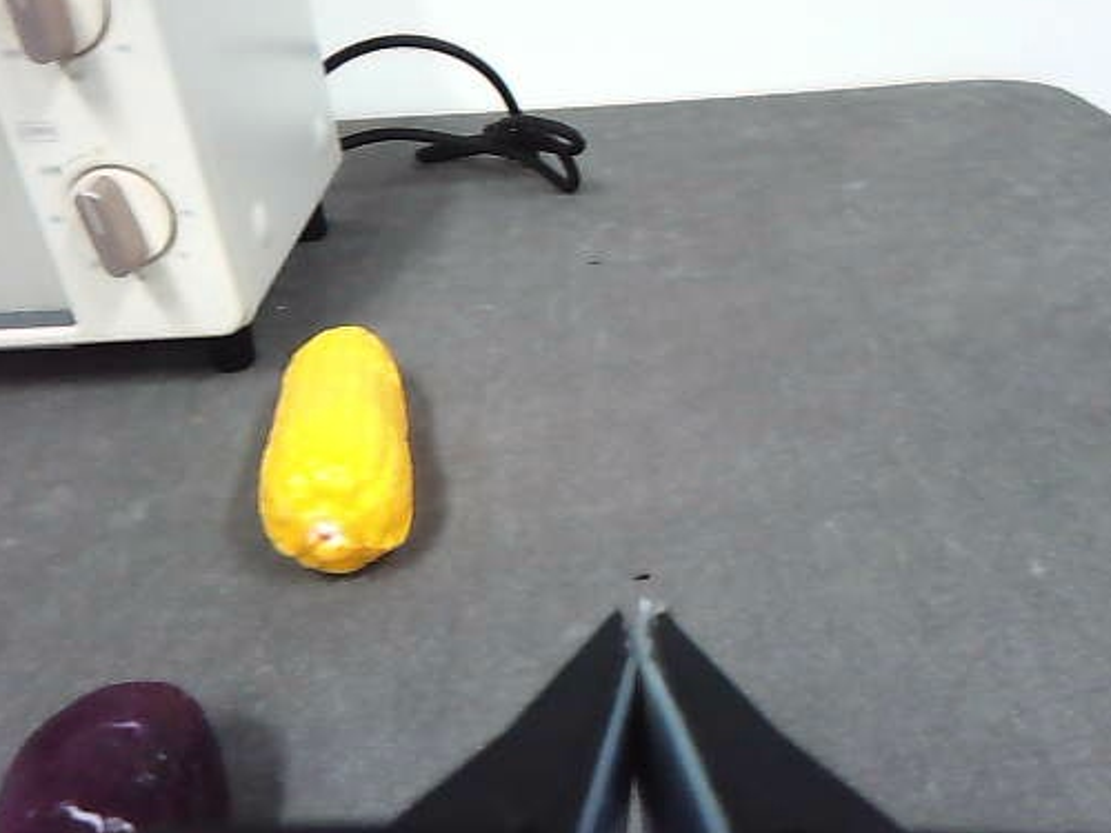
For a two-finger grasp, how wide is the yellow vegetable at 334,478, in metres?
About 0.043 m across.
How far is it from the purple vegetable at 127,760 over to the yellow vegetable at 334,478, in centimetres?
I get 10.6 cm.
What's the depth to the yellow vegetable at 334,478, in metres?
0.298 m, roughly.
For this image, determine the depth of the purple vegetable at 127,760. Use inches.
8.2 in from the camera.
